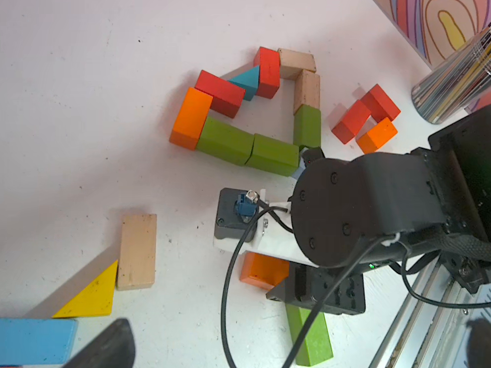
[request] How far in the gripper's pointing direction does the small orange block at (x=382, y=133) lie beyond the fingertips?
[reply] Still 40.2cm.
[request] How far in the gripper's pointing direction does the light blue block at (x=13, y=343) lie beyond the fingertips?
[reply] Still 9.5cm.
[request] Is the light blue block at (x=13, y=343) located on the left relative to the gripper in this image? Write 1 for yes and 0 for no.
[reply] 1
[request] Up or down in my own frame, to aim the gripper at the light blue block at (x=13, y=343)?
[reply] The gripper should go down.
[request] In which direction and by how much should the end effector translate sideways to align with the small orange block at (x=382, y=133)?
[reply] Best guess: 13.1cm to the right.
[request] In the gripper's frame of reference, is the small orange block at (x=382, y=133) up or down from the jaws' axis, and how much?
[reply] Shift 12.4cm down.
